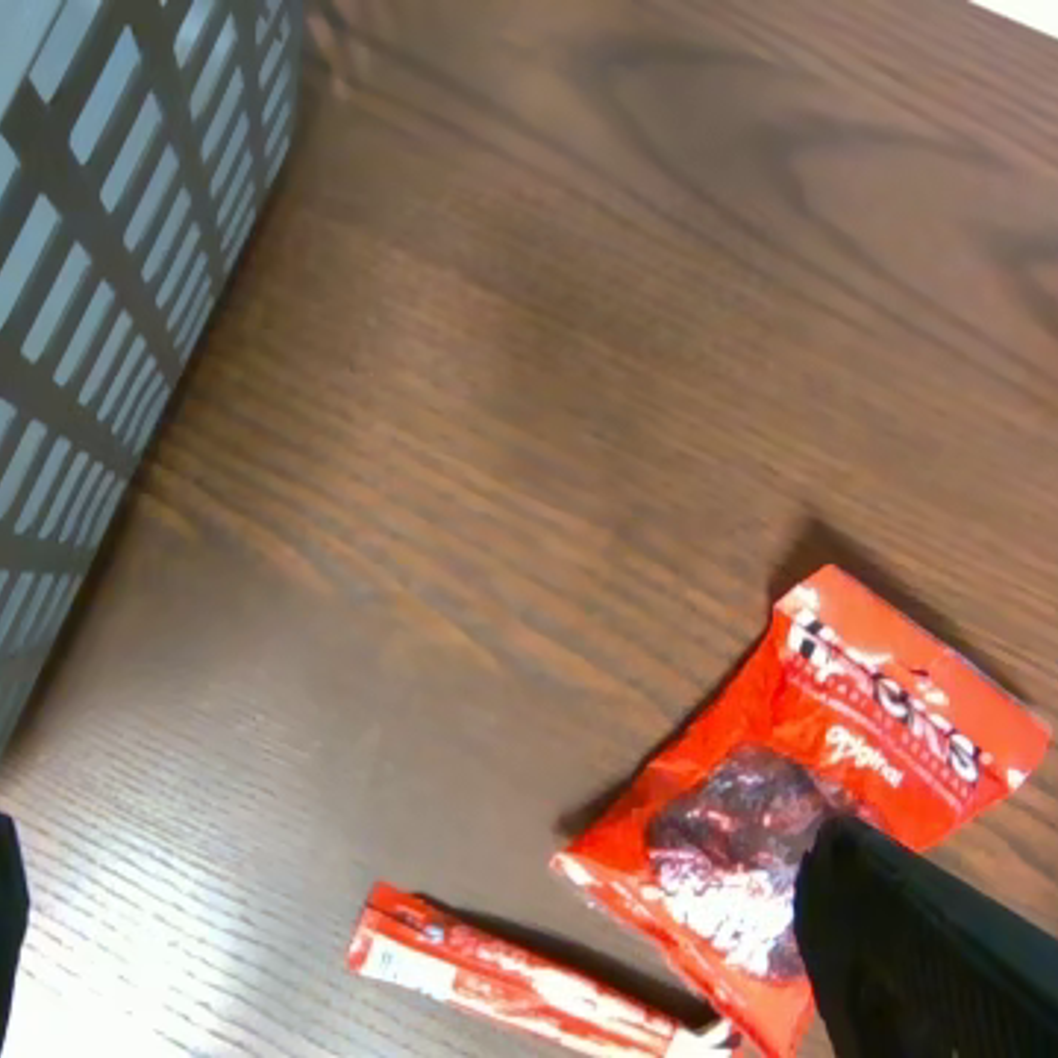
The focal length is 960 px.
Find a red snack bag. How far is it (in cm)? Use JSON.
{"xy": [856, 724], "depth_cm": 34.8}
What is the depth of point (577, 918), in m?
0.368
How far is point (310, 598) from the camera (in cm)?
38.0
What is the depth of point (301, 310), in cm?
39.3
